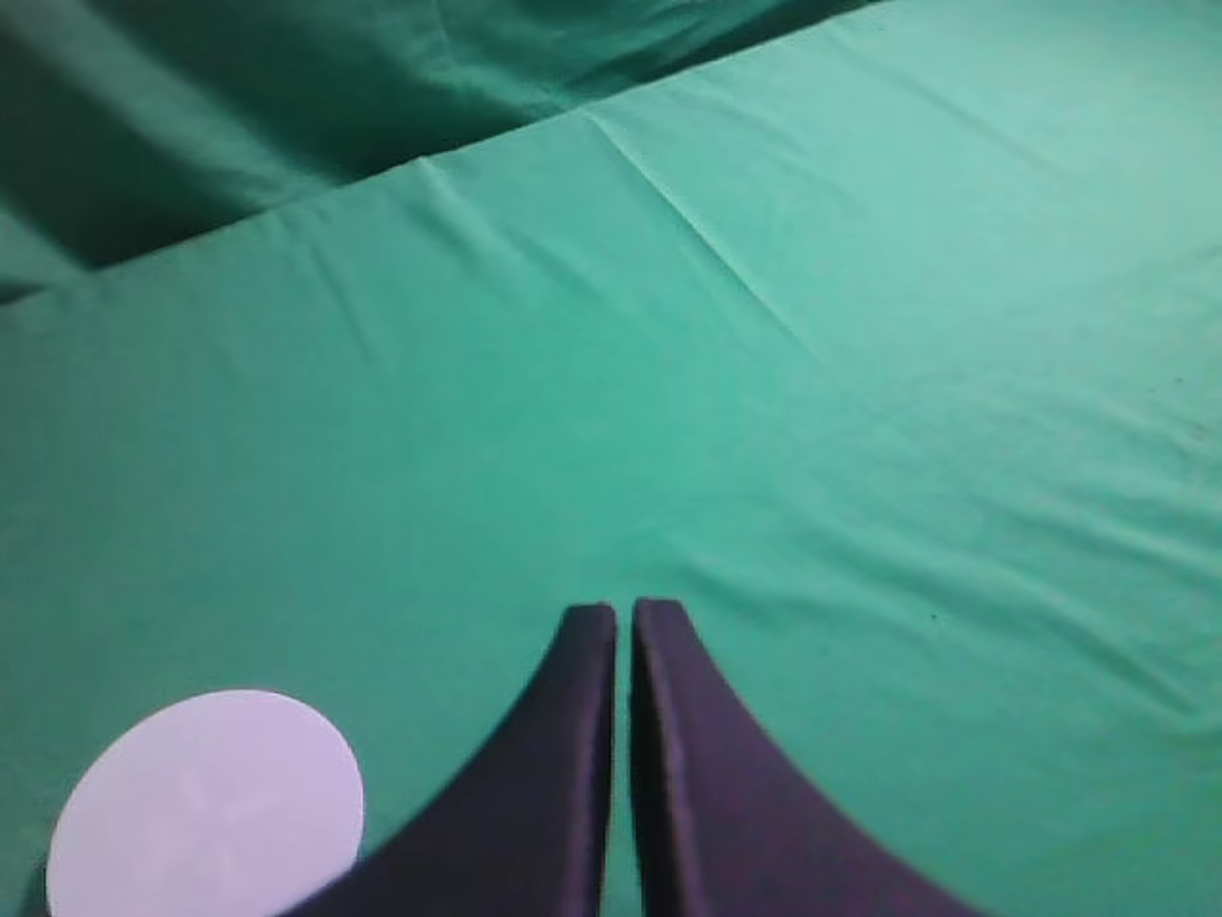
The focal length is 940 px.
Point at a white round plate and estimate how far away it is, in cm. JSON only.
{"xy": [222, 810], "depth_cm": 38.5}
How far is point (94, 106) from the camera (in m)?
0.592
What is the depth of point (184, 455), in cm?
52.3
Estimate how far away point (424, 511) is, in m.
0.485
